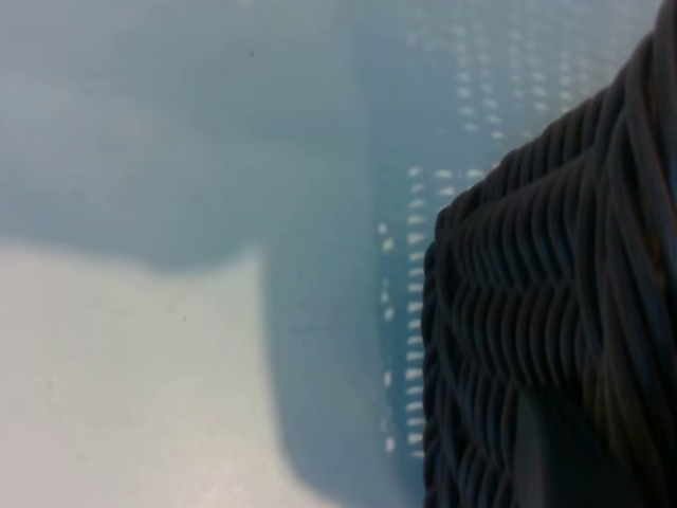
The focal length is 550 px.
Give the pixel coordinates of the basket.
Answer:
(550, 297)

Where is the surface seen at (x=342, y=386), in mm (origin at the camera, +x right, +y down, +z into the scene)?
(-1, 51, 192)

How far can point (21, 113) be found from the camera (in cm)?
16.1

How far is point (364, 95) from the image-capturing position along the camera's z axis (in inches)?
7.44

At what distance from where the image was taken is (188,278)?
0.575 feet

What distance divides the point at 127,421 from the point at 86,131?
9.0 centimetres

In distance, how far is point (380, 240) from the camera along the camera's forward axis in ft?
0.632

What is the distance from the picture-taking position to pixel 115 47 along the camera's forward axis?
17.0 cm

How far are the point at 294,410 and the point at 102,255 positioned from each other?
3.17 inches

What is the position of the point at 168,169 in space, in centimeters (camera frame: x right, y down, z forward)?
(-5.6, -2.2, 17.3)

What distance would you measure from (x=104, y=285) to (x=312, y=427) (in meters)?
0.083

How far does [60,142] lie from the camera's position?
165mm

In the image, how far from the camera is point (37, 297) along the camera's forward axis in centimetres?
16.3

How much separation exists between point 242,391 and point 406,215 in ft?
0.270

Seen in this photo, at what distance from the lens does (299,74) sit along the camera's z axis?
0.184 metres
